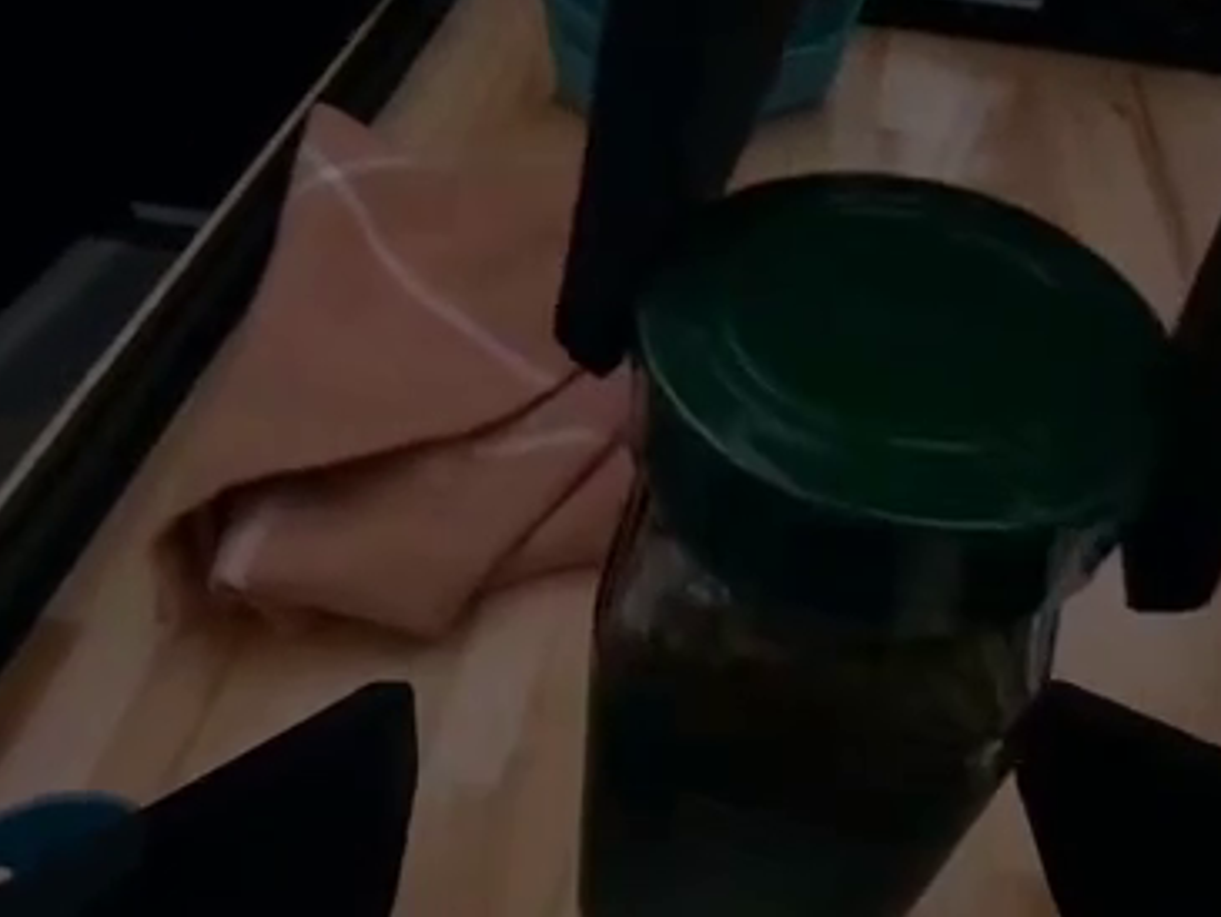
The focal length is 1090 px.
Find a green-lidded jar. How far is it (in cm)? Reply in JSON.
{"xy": [901, 349], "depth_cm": 8.5}
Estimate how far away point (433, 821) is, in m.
0.302
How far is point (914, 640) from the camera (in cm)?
8.2
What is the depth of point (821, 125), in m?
0.558
